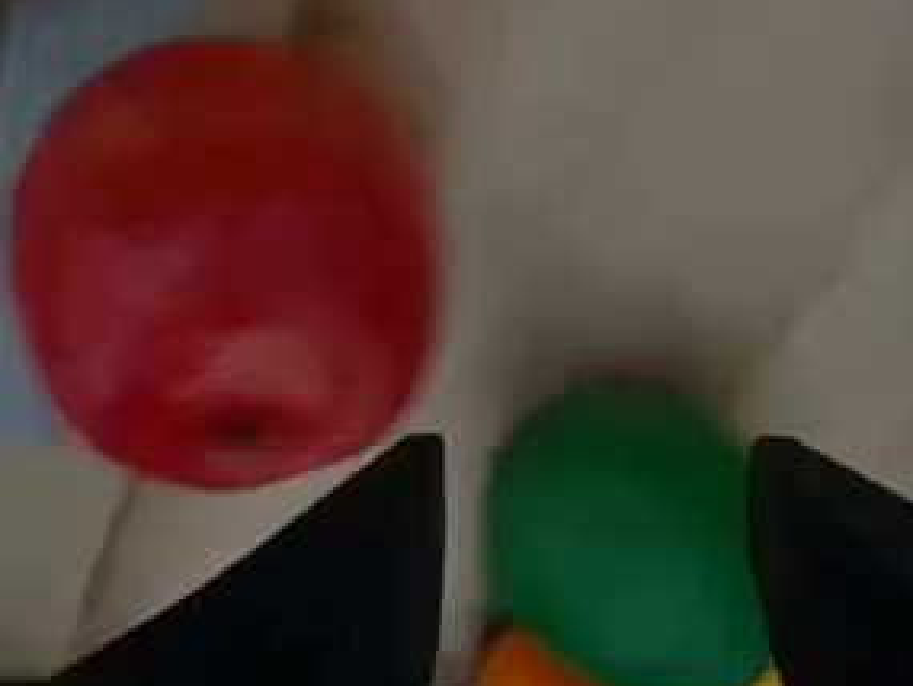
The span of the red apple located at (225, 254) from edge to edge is 3 in.
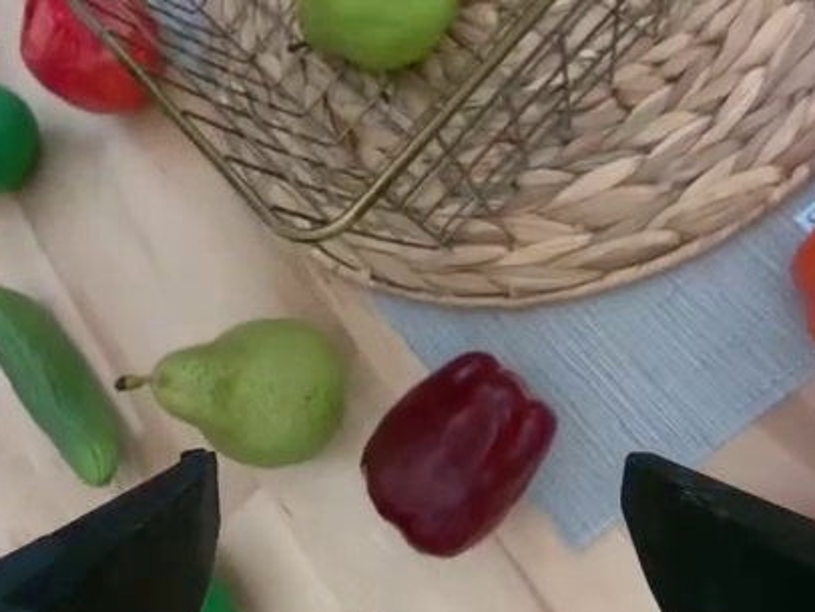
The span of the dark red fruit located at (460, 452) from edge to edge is 3 in.
